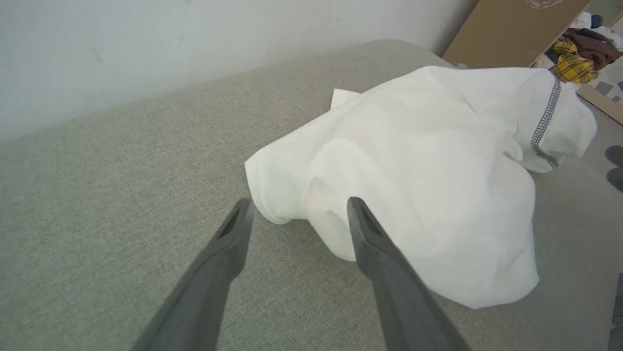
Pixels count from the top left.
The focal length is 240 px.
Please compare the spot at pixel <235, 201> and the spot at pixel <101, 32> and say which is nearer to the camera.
The spot at pixel <235, 201>, I think.
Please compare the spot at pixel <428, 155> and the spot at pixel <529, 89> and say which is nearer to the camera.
The spot at pixel <428, 155>, I think.
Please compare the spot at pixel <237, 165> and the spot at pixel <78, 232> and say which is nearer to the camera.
The spot at pixel <78, 232>, I think.
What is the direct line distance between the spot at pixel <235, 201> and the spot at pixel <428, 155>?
~143 mm
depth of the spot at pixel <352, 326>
That's 147 mm.
